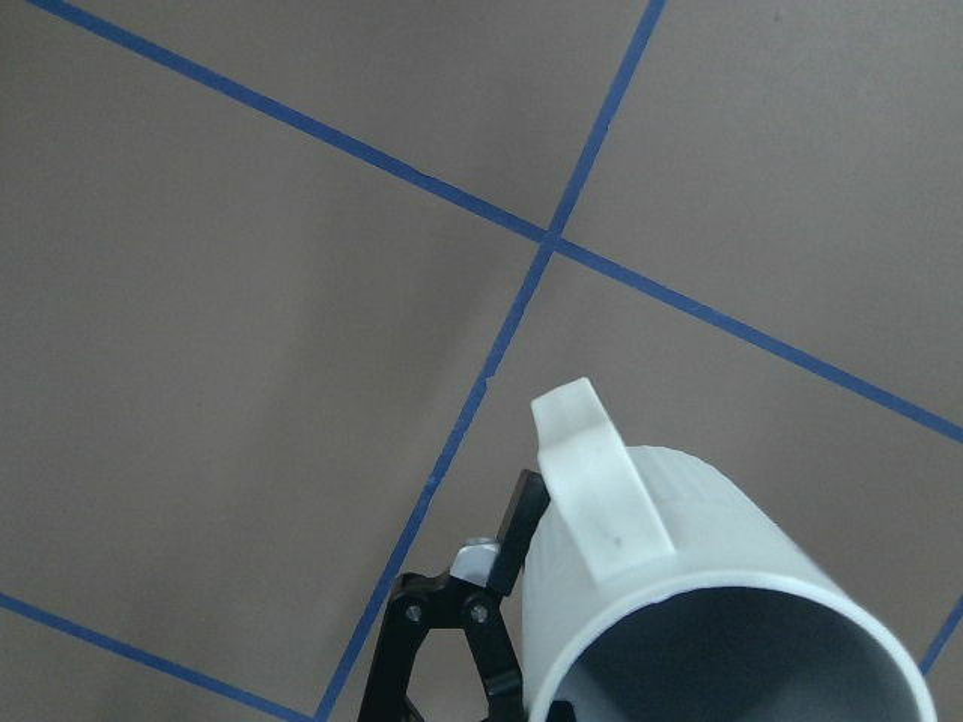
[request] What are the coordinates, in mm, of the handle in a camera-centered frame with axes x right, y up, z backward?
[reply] (27, -29, -166)
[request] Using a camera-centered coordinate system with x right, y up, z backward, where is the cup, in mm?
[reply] (45, -43, -156)
